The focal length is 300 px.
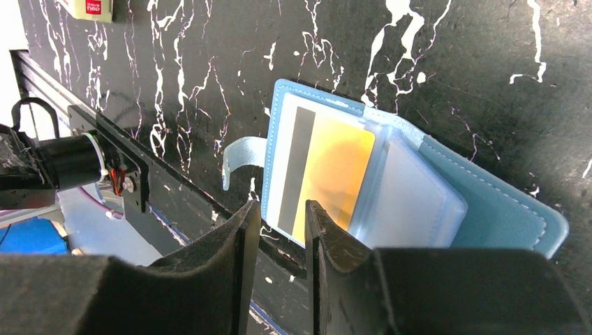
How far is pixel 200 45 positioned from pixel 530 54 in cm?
20.0

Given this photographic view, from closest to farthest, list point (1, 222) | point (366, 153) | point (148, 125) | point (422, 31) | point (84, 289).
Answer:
point (84, 289)
point (422, 31)
point (366, 153)
point (148, 125)
point (1, 222)

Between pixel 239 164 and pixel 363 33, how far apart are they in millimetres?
113

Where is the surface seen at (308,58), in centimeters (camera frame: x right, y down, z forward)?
(0.7, -6.3, 17.0)

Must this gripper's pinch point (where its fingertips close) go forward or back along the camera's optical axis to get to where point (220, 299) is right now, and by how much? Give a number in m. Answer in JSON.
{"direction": "back", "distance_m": 0.081}

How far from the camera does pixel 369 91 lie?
153 millimetres

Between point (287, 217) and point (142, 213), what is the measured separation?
25.2 cm

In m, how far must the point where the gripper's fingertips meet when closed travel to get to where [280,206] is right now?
0.053

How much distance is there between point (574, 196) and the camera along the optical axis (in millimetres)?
115

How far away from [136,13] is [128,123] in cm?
11.8

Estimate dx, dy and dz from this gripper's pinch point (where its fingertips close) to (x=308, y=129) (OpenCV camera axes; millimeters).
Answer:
(14, -41, 22)

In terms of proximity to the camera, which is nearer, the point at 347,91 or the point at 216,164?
the point at 347,91

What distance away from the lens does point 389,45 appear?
0.464 ft

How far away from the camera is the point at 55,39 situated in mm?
398

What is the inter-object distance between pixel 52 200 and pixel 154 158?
131mm

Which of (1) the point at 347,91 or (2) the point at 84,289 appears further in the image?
(1) the point at 347,91

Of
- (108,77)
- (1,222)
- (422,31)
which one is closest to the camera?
(422,31)

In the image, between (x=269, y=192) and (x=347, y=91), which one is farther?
(x=269, y=192)

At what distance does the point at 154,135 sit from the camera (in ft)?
0.988

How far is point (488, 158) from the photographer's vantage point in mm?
129

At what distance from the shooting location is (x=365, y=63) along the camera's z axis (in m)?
0.151

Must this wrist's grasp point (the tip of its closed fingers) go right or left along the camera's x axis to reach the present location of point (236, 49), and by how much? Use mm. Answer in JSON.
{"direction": "left", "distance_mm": 32}

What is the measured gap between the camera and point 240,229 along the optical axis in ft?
0.337

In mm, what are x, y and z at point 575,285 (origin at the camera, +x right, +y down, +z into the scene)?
(113, 46, 122)

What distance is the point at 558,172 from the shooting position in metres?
0.115

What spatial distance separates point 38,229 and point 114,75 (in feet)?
1.796

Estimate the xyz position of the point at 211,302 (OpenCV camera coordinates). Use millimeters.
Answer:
(-17, 27, 61)
